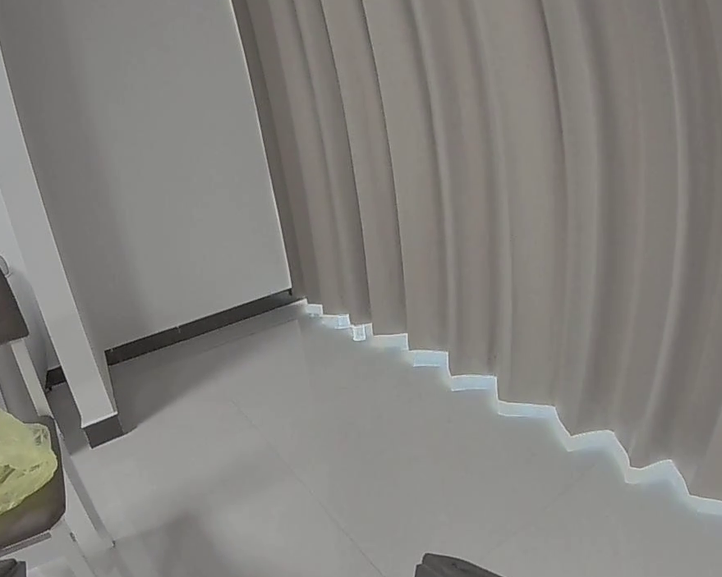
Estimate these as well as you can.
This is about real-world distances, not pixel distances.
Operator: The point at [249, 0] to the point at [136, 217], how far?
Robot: Approximately 1.20 meters
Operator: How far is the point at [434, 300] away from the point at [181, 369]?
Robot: Approximately 1.13 meters
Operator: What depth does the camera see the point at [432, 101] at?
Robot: Approximately 1.24 meters
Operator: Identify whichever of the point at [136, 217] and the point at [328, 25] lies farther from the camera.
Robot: The point at [136, 217]
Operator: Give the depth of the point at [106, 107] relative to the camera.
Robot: Approximately 1.71 meters
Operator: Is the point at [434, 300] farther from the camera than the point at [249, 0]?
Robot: Nope
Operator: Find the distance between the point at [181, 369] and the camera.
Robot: Approximately 1.77 meters
